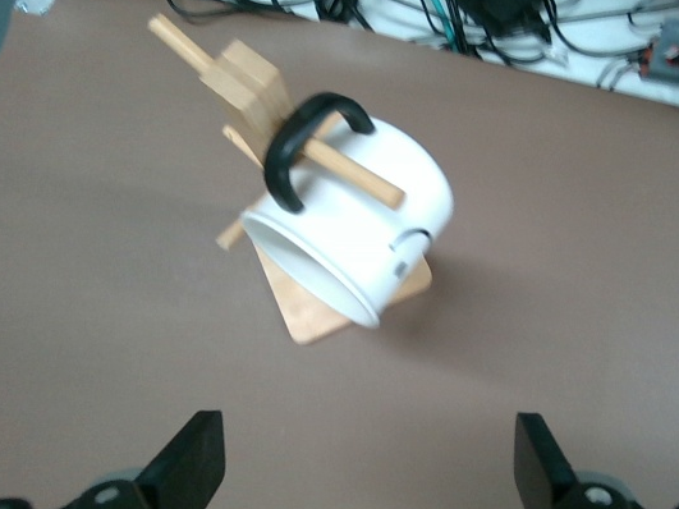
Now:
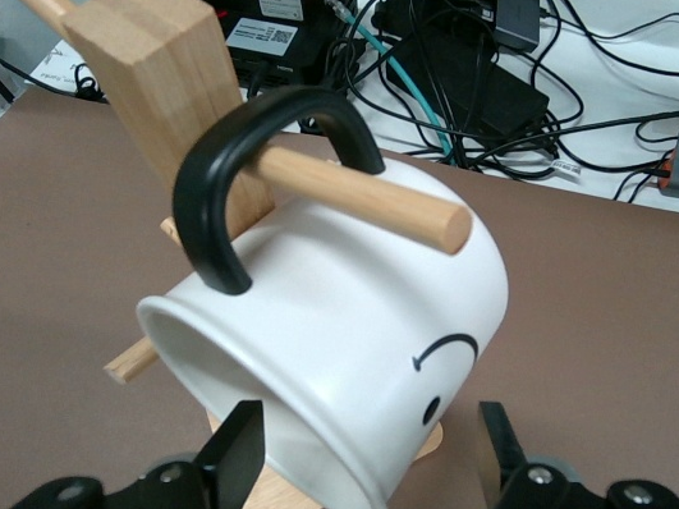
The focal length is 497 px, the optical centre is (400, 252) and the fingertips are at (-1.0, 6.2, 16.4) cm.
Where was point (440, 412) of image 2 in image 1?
[409, 270]
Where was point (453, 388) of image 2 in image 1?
[415, 257]
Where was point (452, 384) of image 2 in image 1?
[413, 255]
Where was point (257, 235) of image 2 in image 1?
[302, 177]
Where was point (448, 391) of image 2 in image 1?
[411, 259]
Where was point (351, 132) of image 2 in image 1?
[356, 118]
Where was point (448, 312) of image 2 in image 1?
[410, 218]
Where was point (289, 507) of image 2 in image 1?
[322, 321]
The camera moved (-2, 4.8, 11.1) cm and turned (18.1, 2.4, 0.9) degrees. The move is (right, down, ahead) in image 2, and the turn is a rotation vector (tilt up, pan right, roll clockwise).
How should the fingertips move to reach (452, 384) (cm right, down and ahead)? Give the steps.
In image 1: (413, 255)
Lens distortion: small
Without the rotation = (413, 255) rotated by (-18.1, -2.4, -0.9) degrees = (393, 418)
Shift in x = 393 − 452 = -59 px
Pixels from centre = 393 − 400 = -7 px
Depth = (focal length × move right − pixels from centre × move ahead) ÷ shift = (497 × (-2) − (-7) × 11.1) ÷ (-59) = (-994 − (-77.7)) ÷ (-59) = -916.3 ÷ (-59) = 15.5 cm
Right of the camera = (x − centre x) × depth ÷ focal length = (452 − 400) × 15.5 ÷ 497 = 1.6 cm
Down from the camera = (y − centre y) × depth ÷ focal length = (384 − 252) × 15.5 ÷ 497 = 4.1 cm
Offset = (right, down, depth) − fingertips = (1.6, 4.1, 15.5) − (-1.0, 6.2, 16.4) = (2.6, -2.1, -0.9) cm
Between the fingers? no
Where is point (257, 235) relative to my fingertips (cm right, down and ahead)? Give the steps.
In image 1: (302, 177)
Lens distortion: small
Without the rotation = (302, 177) rotated by (-18.1, -2.4, -0.9) degrees = (280, 337)
Shift in y = 337 − 235 = 102 px
Pixels from centre = 337 − 252 = 85 px
Depth = (focal length × move down − pixels from centre × move ahead) ÷ shift = (497 × 4.8 − 85 × 11.1) ÷ 102 = (2385.6 − 943.5) ÷ 102 = 1442.1 ÷ 102 = 14.1 cm
Right of the camera = (x − centre x) × depth ÷ focal length = (257 − 400) × 14.1 ÷ 497 = -4.1 cm
Down from the camera = (y − centre y) × depth ÷ focal length = (235 − 252) × 14.1 ÷ 497 = -0.5 cm
Offset = (right, down, depth) − fingertips = (-4.1, -0.5, 14.1) − (-1.0, 6.2, 16.4) = (-3.1, -6.7, -2.3) cm
Between the fingers? no
